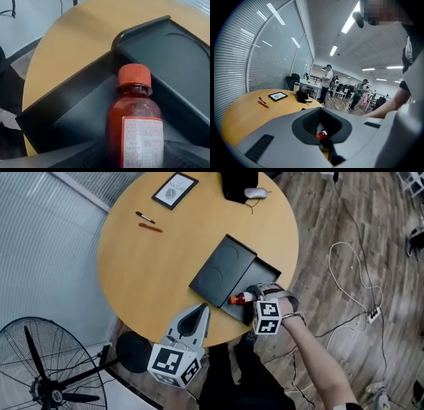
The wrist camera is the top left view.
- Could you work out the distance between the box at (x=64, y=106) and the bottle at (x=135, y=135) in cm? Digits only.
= 9.8
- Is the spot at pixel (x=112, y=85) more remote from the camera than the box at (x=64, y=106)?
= yes
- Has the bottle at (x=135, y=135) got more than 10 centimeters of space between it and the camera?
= no
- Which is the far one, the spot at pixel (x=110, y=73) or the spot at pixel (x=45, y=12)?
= spot at pixel (x=45, y=12)
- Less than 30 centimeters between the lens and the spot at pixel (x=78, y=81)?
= yes
